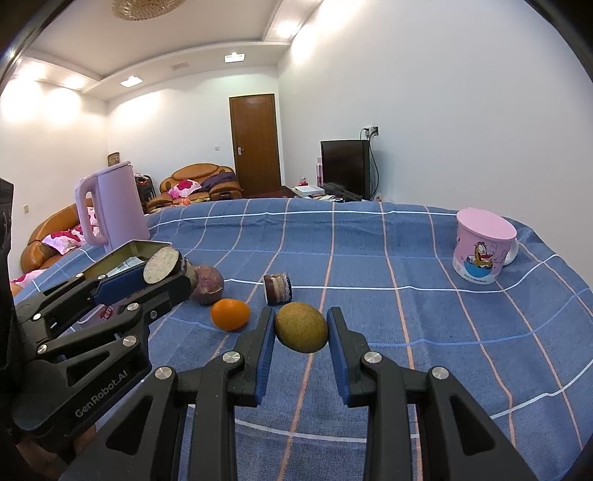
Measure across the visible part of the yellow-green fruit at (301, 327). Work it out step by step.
Physical span ≈ 2.5 cm
Edge pixels: (301, 302), (301, 352)
Span in pixels = 352 - 302 = 50 px
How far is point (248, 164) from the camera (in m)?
4.026
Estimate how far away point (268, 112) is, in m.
3.723
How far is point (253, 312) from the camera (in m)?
0.248
